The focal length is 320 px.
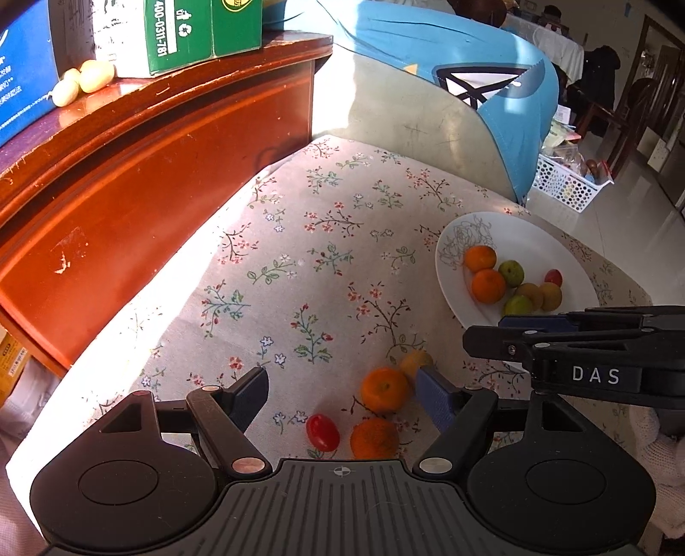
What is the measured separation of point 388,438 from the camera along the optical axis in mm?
187

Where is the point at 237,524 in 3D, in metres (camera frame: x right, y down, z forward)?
(-0.018, 0.039, 0.042)

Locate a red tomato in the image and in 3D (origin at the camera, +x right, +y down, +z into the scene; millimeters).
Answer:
(323, 432), at (-13, 88, 193)

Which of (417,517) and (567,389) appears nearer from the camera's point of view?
(417,517)

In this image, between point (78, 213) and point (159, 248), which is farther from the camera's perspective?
point (159, 248)

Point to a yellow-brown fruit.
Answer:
(415, 361)

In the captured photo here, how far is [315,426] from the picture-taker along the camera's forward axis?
195 mm

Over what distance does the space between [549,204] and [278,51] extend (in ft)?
3.99

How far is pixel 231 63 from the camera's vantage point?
0.22m

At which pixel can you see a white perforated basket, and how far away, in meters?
[565, 184], 0.994 meters

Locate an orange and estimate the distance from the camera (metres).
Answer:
(383, 389), 0.206 metres

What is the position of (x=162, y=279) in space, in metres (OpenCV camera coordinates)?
(-0.171, -0.016, 0.269)

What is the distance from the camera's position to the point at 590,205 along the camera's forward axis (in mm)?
1116

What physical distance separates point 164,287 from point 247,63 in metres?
0.23

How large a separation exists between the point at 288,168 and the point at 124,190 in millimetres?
218

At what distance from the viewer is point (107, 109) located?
14.4 cm

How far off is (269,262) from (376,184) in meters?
0.17

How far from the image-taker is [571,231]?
0.98 m

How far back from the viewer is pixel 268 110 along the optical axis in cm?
32.5

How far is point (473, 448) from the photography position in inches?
2.66
